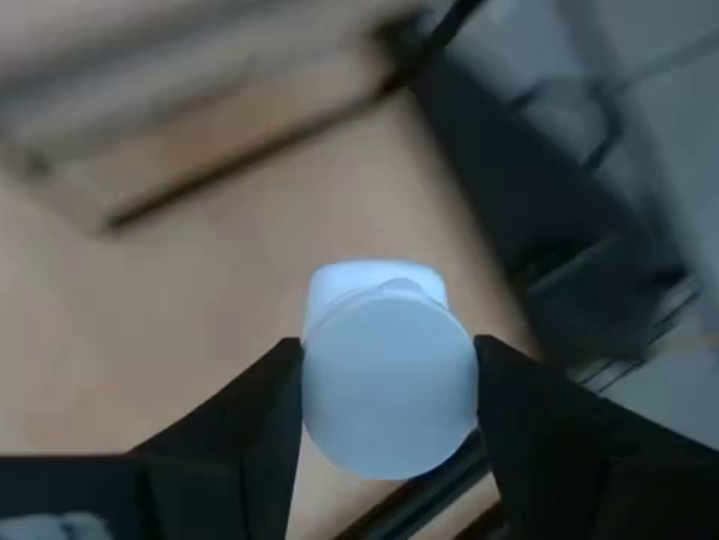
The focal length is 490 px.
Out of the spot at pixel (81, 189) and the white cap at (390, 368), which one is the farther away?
The spot at pixel (81, 189).
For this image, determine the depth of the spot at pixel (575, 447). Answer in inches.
2.6 inches.
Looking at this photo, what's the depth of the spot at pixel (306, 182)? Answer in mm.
320 millimetres.
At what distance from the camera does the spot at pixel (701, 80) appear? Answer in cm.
140.6 centimetres.
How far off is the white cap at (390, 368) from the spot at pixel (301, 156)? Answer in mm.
243 millimetres.
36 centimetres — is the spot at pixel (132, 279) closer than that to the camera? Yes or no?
Yes.
